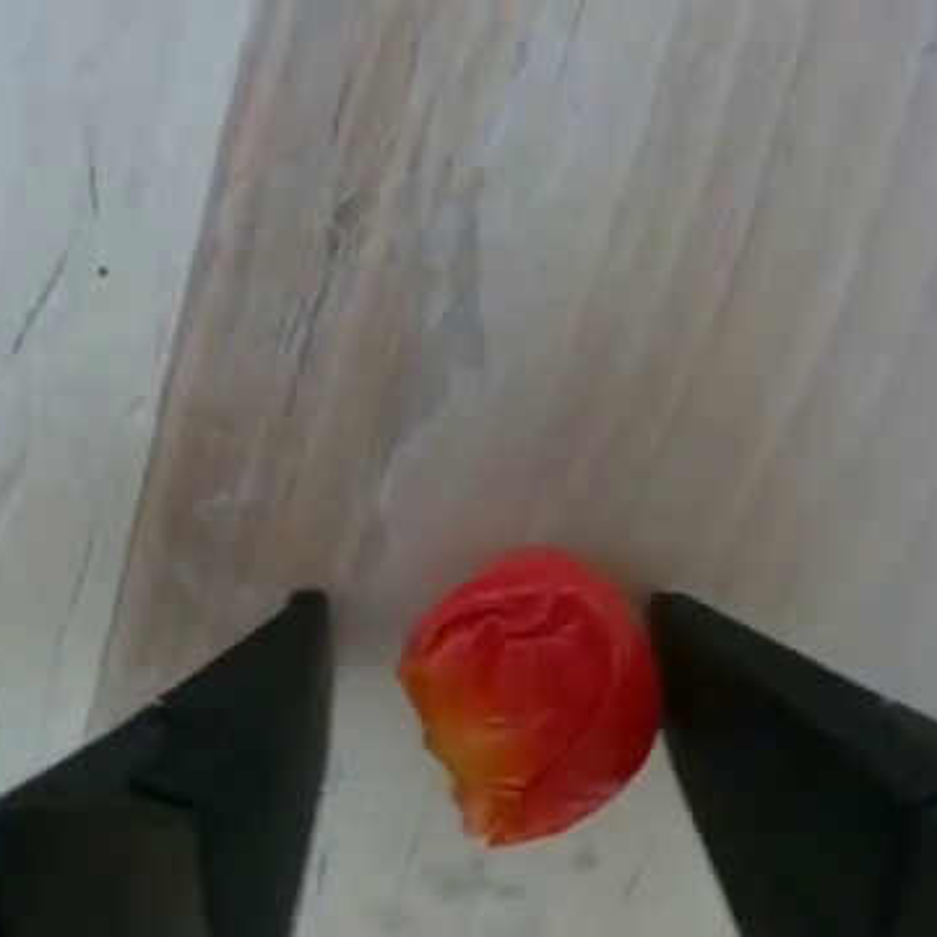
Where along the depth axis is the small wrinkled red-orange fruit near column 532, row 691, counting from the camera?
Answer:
3.4 in
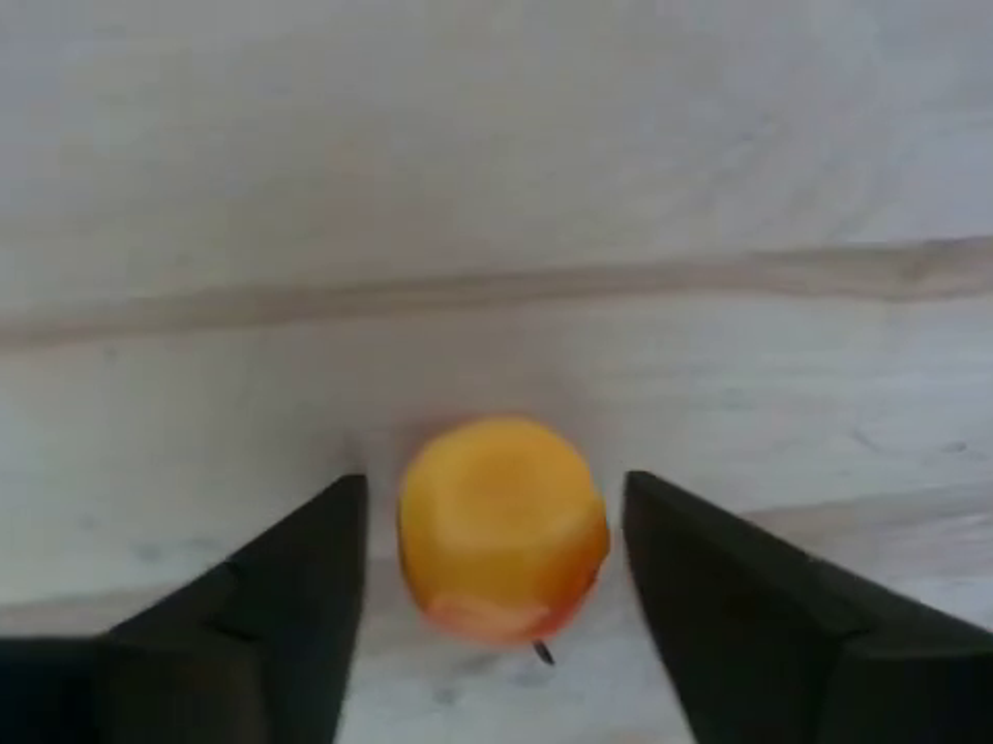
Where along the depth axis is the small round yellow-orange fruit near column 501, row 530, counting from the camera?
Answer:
3.4 in
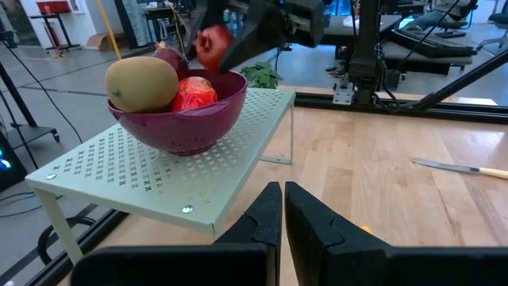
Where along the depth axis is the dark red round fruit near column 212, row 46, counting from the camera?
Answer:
9.7 in
